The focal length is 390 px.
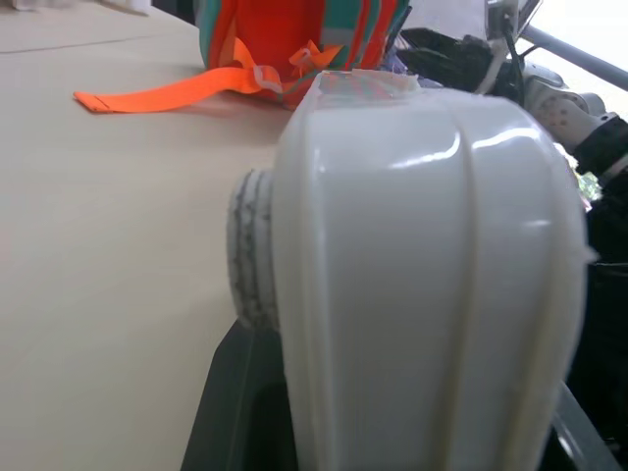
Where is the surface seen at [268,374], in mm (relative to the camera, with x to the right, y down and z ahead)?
(-7, 22, 60)

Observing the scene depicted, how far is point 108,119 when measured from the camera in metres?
0.280

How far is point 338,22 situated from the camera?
40.2cm

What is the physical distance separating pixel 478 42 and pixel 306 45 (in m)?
0.185

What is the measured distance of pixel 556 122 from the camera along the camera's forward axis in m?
0.385

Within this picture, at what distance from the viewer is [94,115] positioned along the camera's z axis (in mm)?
275

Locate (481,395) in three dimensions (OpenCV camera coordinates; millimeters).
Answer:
(24, 23, 56)

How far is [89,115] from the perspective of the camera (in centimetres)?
27.3

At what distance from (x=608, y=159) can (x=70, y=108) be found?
0.451 meters

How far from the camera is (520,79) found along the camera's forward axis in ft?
1.314

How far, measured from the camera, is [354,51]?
1.379 ft

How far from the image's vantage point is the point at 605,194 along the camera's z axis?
0.340 meters

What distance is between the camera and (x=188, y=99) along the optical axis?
1.126ft

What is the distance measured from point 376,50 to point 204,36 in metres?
0.187

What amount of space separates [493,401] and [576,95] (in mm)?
433

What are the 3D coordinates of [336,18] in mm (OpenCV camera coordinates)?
(23, -227, 399)
